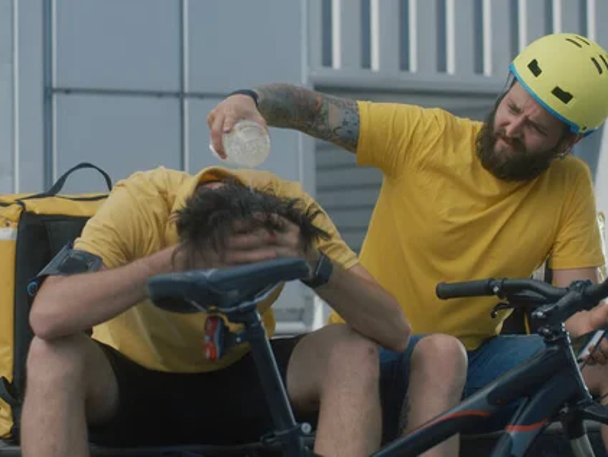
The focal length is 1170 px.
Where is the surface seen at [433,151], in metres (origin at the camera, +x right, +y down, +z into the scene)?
(0.39, -0.23, 3.54)

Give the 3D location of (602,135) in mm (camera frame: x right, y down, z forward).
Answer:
(2743, -855, 10688)

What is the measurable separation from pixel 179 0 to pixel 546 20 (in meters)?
3.43

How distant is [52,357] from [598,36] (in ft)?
28.5

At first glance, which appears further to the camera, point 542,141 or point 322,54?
point 322,54

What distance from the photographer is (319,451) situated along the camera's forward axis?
2766 mm

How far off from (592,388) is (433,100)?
7303 mm

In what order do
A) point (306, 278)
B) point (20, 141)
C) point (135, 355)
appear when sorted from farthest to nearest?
point (20, 141) > point (135, 355) > point (306, 278)

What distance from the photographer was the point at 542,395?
8.24 ft

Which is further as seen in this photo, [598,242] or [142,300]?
[598,242]

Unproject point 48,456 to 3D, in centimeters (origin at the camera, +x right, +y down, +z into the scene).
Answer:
(-59, 52, 272)

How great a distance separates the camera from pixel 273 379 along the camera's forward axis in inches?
88.6

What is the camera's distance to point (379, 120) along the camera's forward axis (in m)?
3.55

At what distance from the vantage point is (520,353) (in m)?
3.33

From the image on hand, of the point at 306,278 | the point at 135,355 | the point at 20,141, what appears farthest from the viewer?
the point at 20,141

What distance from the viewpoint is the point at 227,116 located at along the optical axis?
2.94 m

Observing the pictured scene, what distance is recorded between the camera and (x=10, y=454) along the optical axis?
3.08 m

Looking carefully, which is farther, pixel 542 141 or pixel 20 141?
pixel 20 141

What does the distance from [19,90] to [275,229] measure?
6.67 m

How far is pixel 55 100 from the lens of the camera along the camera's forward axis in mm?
8894

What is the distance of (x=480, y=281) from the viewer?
271cm

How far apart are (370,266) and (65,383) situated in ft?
3.75

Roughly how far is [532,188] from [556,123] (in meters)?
0.27
